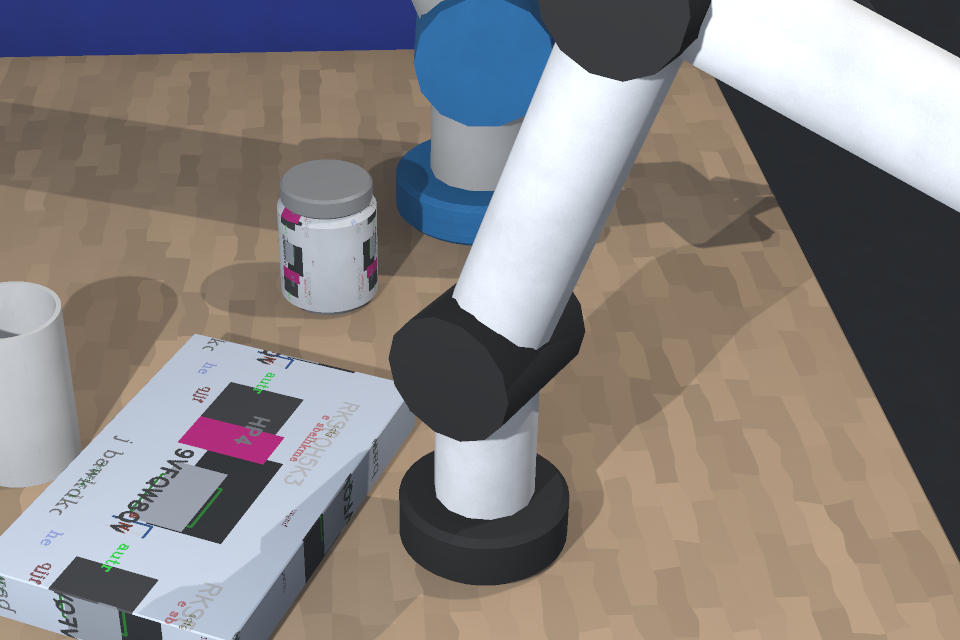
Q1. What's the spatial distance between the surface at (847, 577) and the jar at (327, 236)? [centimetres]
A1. The real-world distance between the surface at (847, 577) and the jar at (327, 236) is approximately 42.2 centimeters.

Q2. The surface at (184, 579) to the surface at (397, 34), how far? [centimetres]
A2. distance from the surface at (184, 579) to the surface at (397, 34) is roughly 79.4 centimeters

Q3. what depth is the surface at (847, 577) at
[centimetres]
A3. The surface at (847, 577) is at a depth of 94.3 centimeters.

